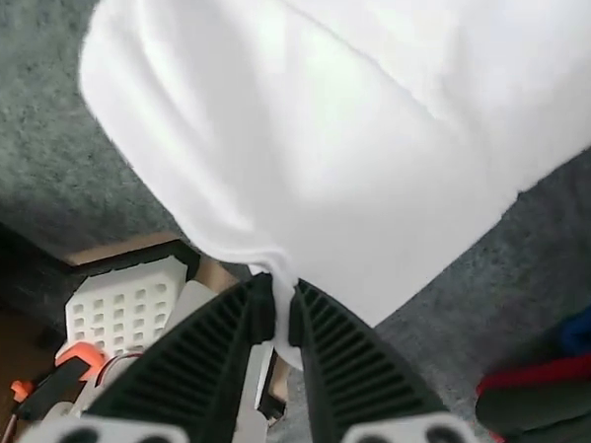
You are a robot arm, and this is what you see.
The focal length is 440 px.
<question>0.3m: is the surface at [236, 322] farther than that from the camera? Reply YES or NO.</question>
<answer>NO</answer>
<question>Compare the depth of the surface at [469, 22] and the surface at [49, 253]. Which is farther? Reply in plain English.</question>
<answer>The surface at [49, 253] is the more distant one.</answer>
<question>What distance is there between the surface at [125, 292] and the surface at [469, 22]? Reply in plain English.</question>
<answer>0.178m</answer>
